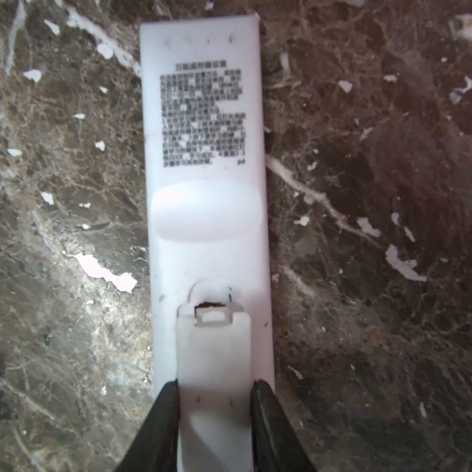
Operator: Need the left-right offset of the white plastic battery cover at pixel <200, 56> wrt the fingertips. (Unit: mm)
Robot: left 4
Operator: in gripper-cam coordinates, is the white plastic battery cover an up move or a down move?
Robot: up
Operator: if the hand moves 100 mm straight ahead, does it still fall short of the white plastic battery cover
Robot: No.
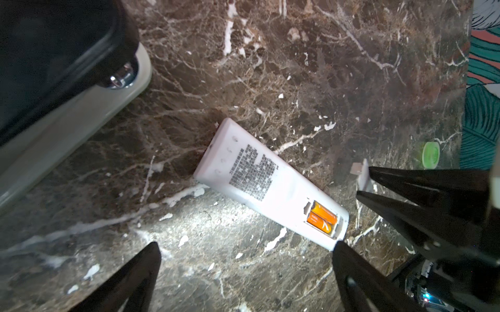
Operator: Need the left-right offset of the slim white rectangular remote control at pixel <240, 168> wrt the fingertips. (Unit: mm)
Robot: left 2
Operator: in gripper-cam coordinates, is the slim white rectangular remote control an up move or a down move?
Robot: up
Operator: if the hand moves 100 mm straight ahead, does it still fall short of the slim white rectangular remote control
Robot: No.
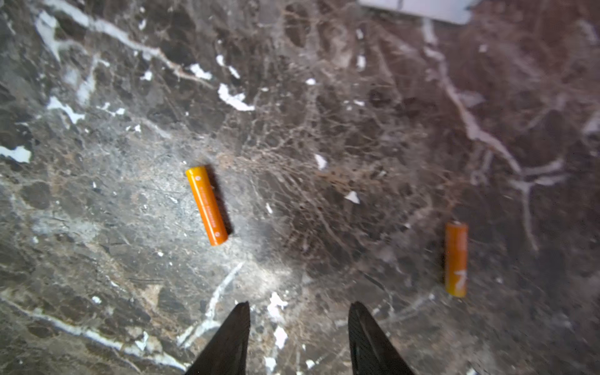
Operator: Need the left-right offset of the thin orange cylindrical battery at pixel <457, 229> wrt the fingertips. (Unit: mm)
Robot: right 94
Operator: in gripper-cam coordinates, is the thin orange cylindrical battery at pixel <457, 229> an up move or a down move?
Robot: up
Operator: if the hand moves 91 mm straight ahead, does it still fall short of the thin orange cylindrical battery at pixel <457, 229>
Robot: No.
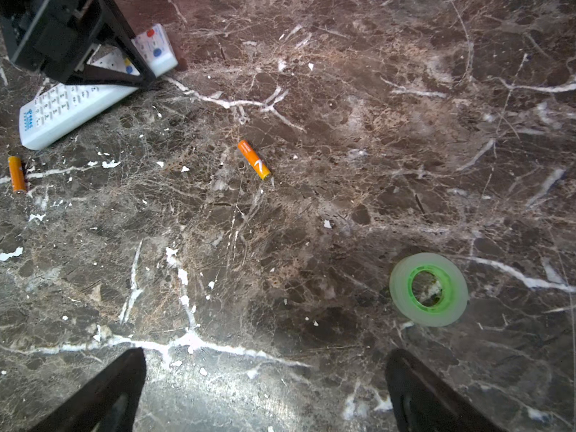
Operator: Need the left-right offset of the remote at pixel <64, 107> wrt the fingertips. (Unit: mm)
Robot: left 207
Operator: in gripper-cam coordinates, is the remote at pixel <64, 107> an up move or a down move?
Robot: up
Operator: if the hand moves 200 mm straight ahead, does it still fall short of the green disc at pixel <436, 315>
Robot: No.
